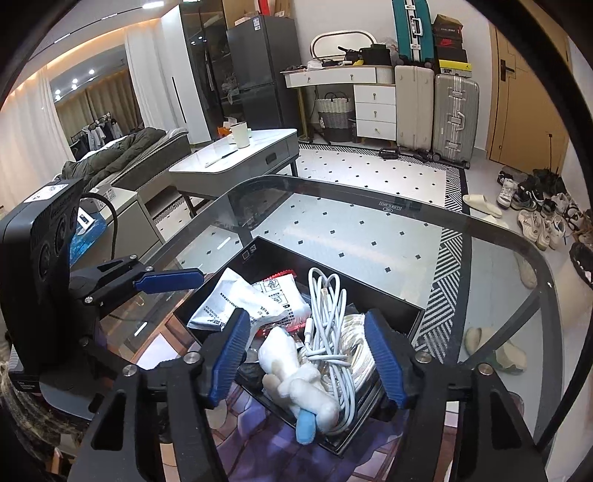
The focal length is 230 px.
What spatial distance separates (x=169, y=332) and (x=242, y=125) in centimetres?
104.4

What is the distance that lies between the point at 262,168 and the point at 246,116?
5.183 ft

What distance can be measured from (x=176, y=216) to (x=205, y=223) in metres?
1.166

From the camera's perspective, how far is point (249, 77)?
5.473 feet

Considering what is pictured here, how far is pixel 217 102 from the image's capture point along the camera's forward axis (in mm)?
2136

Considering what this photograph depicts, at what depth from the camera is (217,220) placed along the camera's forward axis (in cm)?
45.5

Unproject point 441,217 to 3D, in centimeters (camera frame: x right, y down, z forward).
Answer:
(23.9, -7.1, 35.1)

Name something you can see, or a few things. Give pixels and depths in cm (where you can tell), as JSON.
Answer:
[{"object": "white printed pouch", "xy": [237, 304]}, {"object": "white side table", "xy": [237, 159], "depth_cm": 89.8}, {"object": "black open box", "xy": [267, 255], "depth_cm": 23.5}]

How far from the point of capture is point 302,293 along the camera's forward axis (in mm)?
206

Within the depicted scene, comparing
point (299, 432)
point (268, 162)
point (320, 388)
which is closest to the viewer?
point (299, 432)

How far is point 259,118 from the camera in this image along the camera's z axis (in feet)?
6.534

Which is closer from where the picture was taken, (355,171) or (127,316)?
(127,316)

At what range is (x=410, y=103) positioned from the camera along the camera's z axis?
126.8 centimetres

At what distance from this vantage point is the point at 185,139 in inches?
59.36

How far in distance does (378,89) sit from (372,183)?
84.2 centimetres

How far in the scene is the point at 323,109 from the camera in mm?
1740

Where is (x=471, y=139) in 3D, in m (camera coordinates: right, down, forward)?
(1.192, -0.856, 1.172)

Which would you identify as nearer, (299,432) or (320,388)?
(299,432)
